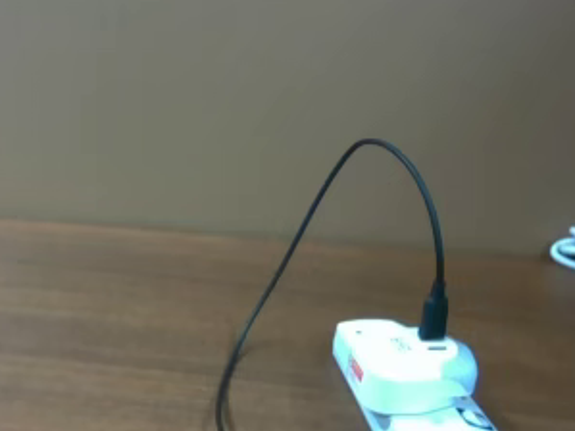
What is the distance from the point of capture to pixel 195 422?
1.229ft

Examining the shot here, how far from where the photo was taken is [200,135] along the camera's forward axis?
2.003ft

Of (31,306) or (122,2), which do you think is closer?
(31,306)

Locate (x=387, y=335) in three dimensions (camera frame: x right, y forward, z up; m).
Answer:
(0.059, 0.388, -0.073)

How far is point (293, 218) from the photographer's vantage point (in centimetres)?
65.1

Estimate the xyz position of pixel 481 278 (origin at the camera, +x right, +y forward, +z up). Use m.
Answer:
(0.180, 0.618, -0.060)

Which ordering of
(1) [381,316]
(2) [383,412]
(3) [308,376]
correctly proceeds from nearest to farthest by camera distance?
(2) [383,412]
(3) [308,376]
(1) [381,316]

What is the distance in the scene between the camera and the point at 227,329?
479 mm

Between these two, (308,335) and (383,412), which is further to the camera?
(308,335)

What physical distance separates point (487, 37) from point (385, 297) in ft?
0.816

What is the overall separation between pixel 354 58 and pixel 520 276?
26.0cm

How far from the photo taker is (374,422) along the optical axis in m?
0.388

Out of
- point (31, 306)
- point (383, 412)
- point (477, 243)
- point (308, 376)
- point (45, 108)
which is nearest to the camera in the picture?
point (383, 412)

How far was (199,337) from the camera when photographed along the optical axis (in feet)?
1.515

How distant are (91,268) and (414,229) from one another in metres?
0.329

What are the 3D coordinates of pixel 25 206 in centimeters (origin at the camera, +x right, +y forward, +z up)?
(-27.5, 62.7, 1.0)

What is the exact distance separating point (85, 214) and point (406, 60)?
348mm

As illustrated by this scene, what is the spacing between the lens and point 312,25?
579 mm

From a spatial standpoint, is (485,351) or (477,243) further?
(477,243)

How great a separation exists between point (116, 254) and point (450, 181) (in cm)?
33.5

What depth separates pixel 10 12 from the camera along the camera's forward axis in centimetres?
55.5

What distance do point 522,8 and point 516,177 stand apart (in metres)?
0.157

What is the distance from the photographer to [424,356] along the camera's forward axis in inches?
14.58
